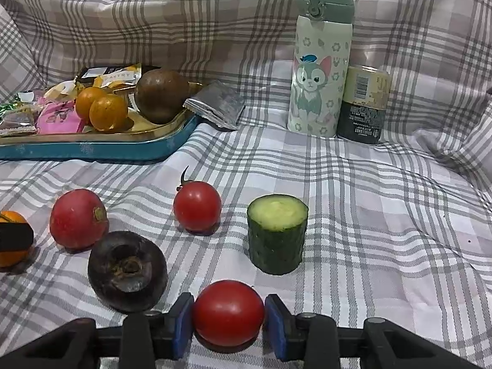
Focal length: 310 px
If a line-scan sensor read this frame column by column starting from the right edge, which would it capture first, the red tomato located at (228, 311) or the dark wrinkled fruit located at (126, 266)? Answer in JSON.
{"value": "the red tomato"}

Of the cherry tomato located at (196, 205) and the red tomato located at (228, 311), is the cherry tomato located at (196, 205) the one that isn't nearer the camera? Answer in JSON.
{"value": "yes"}

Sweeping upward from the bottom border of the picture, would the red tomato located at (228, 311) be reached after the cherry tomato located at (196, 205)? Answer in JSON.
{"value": "no"}

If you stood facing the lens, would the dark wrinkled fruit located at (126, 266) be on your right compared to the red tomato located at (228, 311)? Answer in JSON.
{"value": "yes"}

